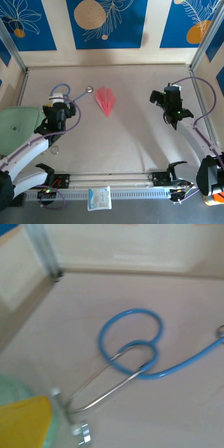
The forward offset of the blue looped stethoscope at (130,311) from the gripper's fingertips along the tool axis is 31.5 cm.
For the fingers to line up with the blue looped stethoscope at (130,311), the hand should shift 2.4 cm left.
